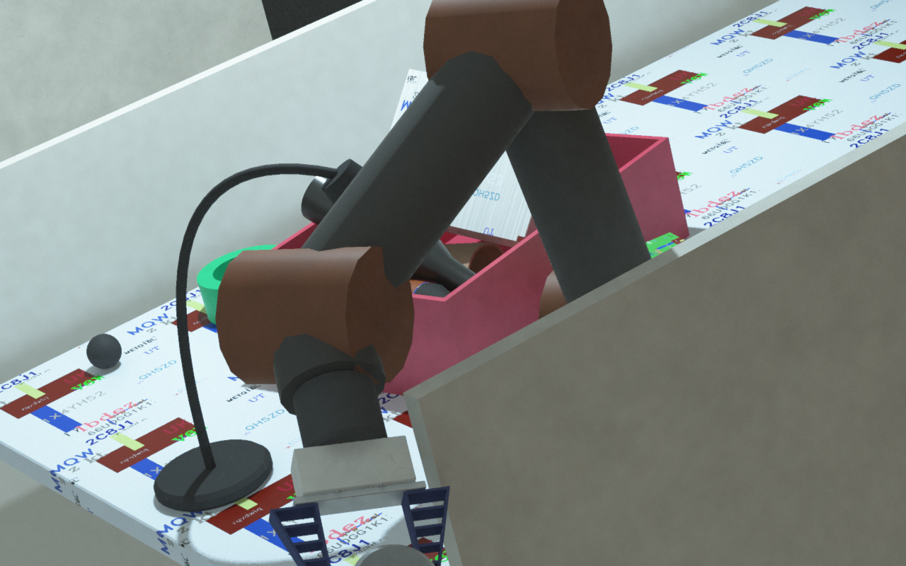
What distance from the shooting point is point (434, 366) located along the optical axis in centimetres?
264.6

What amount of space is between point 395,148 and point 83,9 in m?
2.28

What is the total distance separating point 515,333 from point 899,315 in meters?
0.40

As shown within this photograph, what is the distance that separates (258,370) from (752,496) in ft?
1.45

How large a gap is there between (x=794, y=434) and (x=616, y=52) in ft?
4.37

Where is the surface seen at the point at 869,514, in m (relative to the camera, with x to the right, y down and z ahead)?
(0.362, 0.202, 2.265)

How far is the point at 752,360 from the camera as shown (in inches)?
84.46

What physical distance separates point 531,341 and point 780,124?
47.42 inches

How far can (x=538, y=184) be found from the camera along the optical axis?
84.64 inches

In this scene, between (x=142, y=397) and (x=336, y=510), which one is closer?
(x=336, y=510)

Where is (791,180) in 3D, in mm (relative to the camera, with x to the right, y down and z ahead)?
(387, -117, 2972)

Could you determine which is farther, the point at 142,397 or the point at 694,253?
the point at 142,397

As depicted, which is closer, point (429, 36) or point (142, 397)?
point (429, 36)

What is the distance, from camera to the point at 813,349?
218.4cm

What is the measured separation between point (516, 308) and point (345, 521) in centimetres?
33.0

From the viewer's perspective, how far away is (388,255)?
2.03 m

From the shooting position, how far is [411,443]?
2.60 meters

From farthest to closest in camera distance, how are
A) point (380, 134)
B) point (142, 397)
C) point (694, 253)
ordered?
1. point (380, 134)
2. point (142, 397)
3. point (694, 253)

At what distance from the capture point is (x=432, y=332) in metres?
2.62

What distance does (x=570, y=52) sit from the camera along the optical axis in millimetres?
2060

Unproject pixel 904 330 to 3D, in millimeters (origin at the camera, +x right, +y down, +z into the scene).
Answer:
(389, 41, 2243)

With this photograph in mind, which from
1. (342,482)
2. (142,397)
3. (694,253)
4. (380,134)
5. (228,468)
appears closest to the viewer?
(342,482)

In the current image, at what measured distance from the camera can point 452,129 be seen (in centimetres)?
204.8
